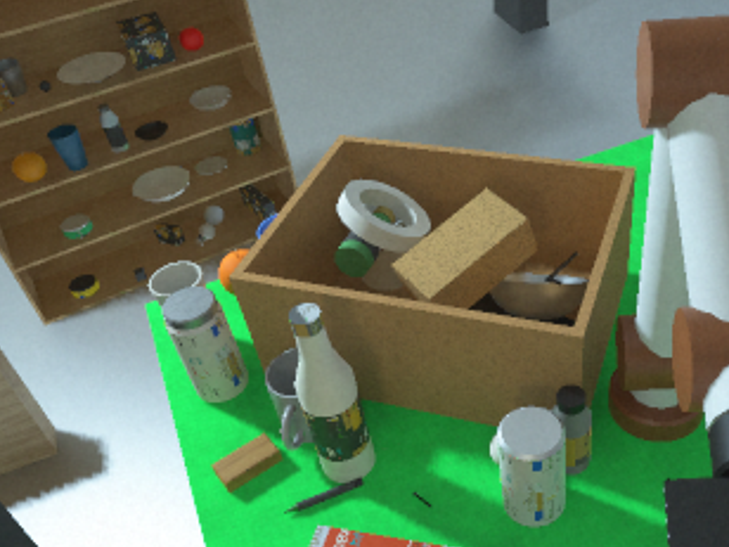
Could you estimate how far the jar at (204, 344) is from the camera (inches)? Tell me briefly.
Depth: 37.6 in.
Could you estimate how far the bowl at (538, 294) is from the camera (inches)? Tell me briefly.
Depth: 37.0 in.
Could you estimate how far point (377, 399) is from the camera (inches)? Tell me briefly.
Depth: 38.5 in.
